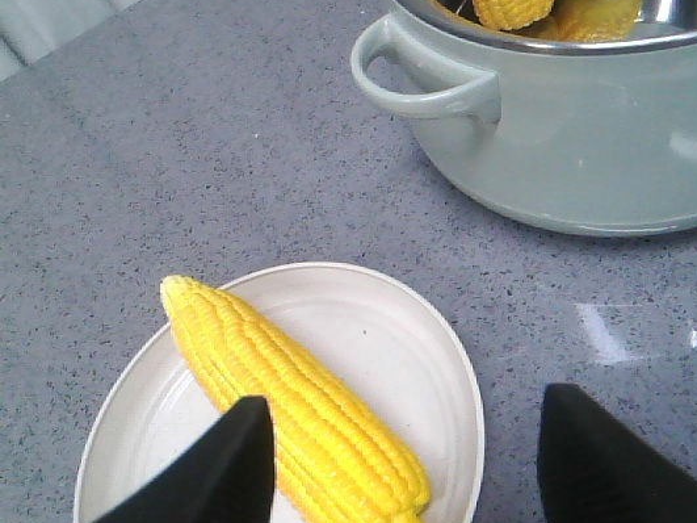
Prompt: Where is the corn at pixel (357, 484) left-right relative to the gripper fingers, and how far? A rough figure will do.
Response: Left 2 centimeters

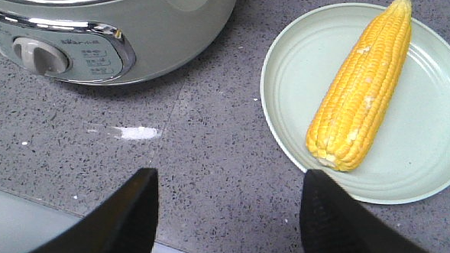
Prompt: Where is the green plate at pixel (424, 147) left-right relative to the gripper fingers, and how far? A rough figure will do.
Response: Right 17 centimeters

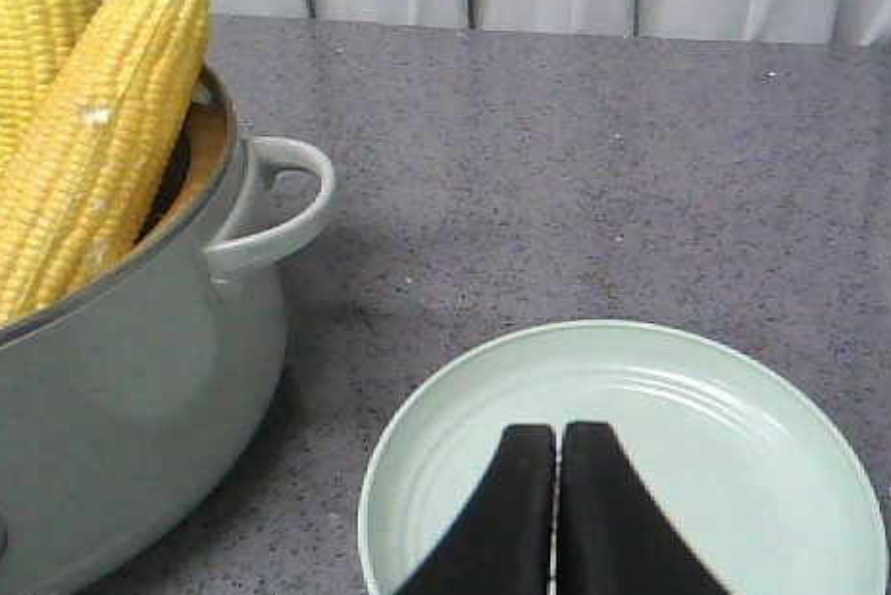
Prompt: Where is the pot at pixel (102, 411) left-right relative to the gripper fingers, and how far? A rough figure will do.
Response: Left 15 centimeters

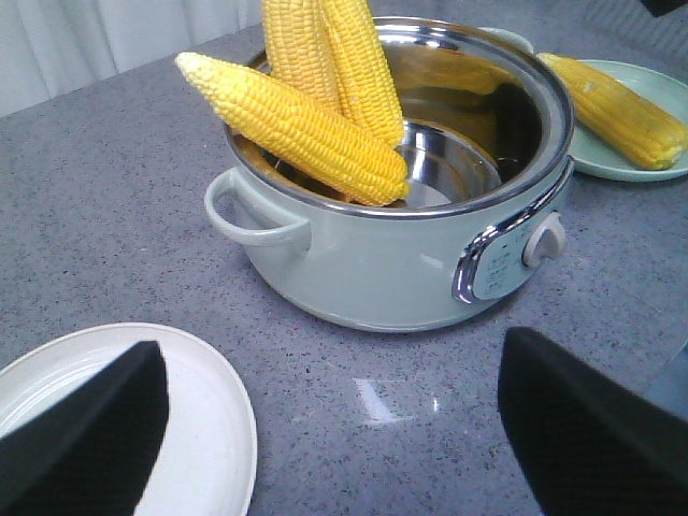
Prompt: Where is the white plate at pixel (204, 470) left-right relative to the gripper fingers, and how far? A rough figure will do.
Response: Left 8 centimeters

